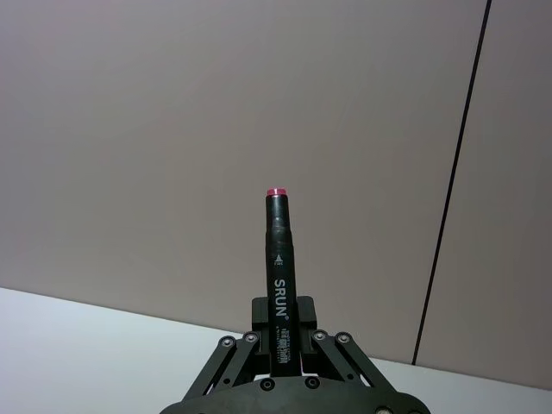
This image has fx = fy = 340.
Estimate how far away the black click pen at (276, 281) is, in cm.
15.8
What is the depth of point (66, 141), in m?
0.484
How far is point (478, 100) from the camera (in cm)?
35.6
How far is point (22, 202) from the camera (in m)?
0.534
